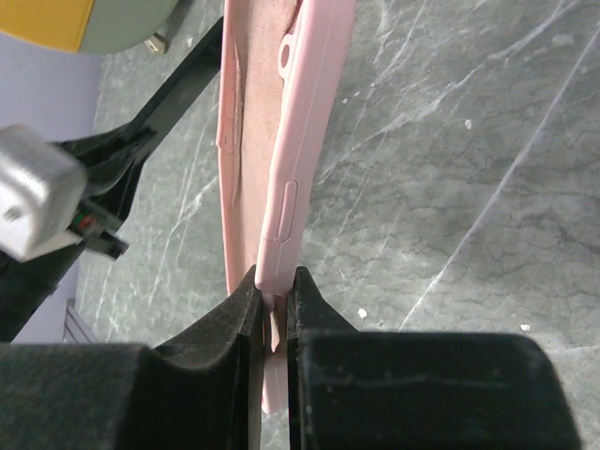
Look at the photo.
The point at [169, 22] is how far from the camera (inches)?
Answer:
approximately 19.3 inches
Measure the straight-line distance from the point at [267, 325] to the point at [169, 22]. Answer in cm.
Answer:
approximately 48.5 centimetres
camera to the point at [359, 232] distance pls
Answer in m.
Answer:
approximately 0.269 metres
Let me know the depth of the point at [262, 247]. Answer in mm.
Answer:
approximately 108 millimetres
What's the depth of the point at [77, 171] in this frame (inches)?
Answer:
approximately 7.1 inches
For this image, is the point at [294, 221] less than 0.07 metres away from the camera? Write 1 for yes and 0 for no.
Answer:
0
